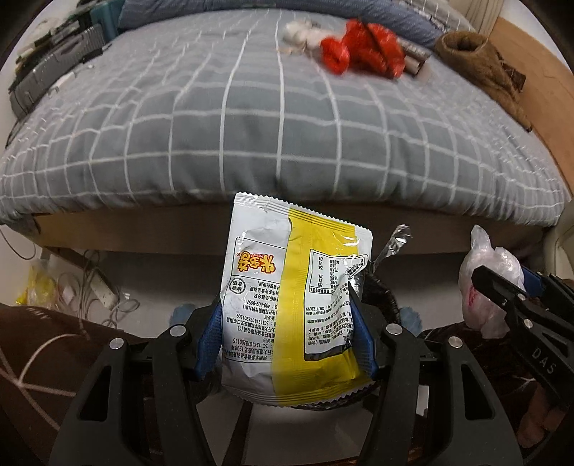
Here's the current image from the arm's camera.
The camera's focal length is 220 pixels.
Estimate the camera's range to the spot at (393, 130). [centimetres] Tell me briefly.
It's about 17.1 centimeters away.

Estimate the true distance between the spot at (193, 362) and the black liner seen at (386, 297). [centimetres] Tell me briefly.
38.4 centimeters or so.

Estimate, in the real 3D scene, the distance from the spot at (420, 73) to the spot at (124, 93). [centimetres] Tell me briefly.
Looks like 44.0 centimeters.

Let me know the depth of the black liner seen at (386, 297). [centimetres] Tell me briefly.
It's roughly 36.8 centimeters from the lens.

